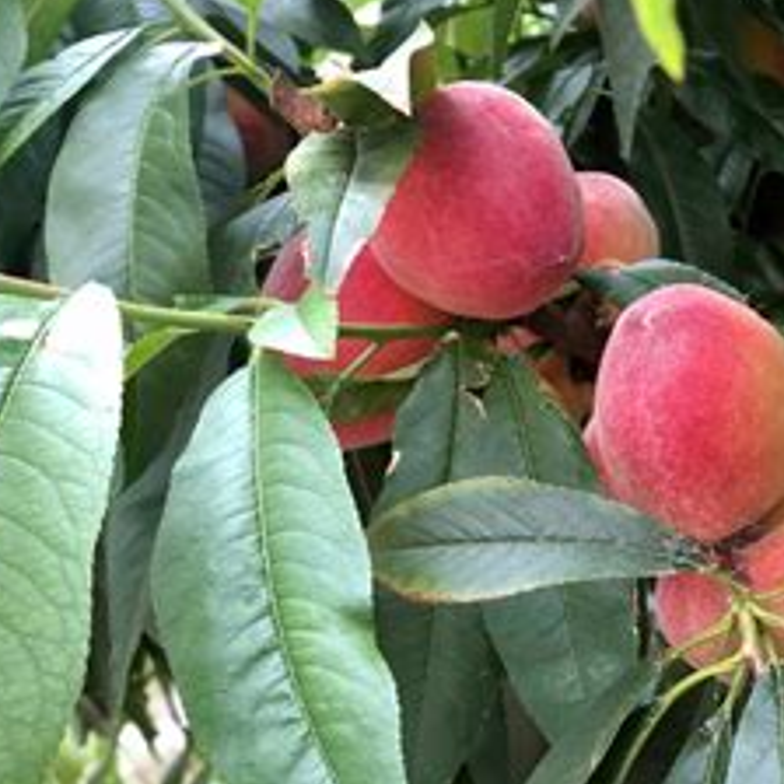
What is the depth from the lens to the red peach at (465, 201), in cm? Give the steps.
Opposite edges: (477, 81), (477, 319)
Real span across the line of sight ≈ 8.0 cm
Span in the image = 319 - 81 = 238 px
Focal length ≈ 1720 px
Depth = focal length × real span / span in the image = 1720 × 8.0 / 238 = 57.8 cm
